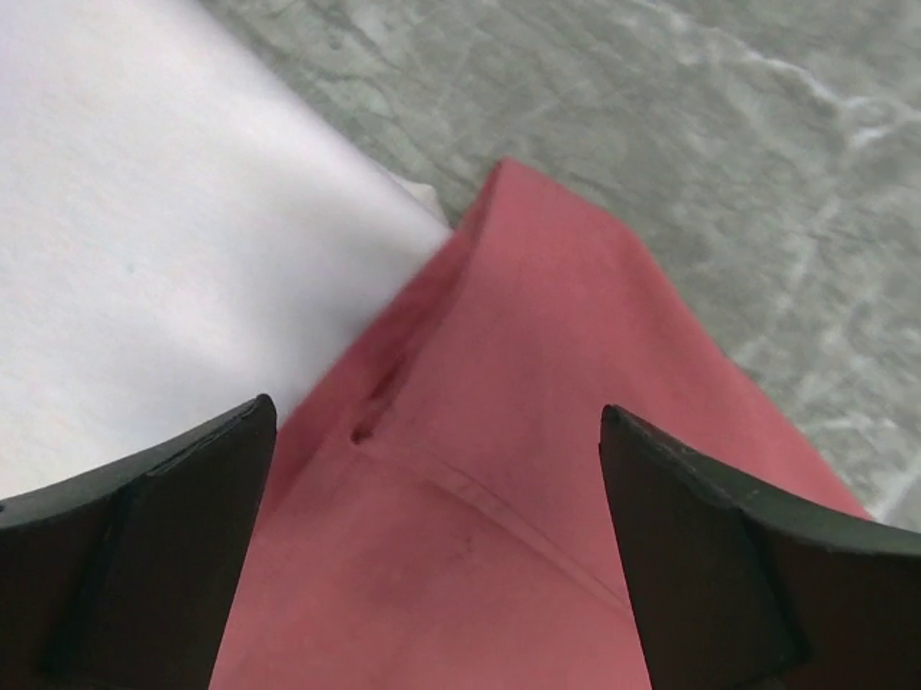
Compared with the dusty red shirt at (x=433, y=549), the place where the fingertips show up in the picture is higher.
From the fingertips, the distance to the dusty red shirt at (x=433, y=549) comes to 11.0 centimeters.
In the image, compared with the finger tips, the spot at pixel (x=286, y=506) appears lower.
